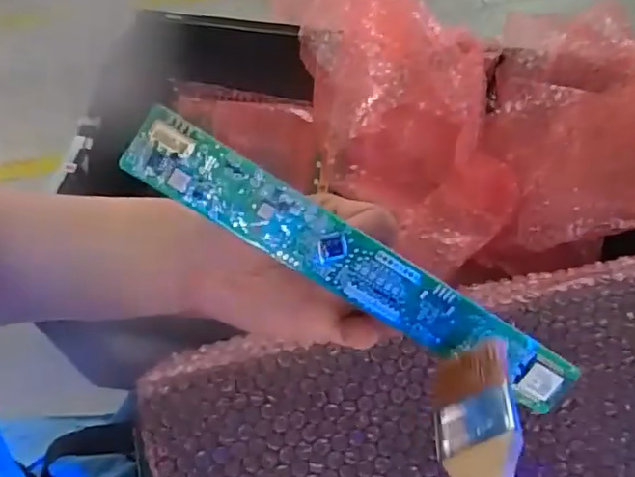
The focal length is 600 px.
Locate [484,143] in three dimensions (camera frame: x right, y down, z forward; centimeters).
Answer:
(19.3, -11.0, 69.0)

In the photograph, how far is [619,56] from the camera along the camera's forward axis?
2.129 ft

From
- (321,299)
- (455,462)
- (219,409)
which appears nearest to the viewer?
(455,462)

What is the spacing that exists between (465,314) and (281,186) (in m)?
0.091

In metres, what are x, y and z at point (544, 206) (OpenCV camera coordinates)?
(0.233, -0.033, 0.613)

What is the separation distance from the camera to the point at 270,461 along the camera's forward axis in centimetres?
37.4

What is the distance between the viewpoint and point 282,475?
370 mm

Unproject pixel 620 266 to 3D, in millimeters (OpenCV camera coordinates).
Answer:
(236, 21, 467)

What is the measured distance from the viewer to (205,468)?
370 mm

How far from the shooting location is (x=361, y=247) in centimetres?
22.4

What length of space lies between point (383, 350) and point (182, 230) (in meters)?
0.181

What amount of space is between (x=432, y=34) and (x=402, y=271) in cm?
50.1

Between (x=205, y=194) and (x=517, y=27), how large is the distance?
57.5 cm

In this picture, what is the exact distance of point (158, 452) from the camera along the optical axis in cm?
37.3

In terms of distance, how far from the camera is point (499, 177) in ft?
2.096

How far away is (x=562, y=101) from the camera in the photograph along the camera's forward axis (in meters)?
0.648

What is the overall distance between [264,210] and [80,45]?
61.11 inches

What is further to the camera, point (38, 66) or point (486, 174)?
point (38, 66)

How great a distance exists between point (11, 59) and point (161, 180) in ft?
5.511

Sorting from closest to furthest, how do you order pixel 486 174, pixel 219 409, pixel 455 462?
pixel 455 462 → pixel 219 409 → pixel 486 174

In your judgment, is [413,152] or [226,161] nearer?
[226,161]

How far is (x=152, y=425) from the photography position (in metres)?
0.379
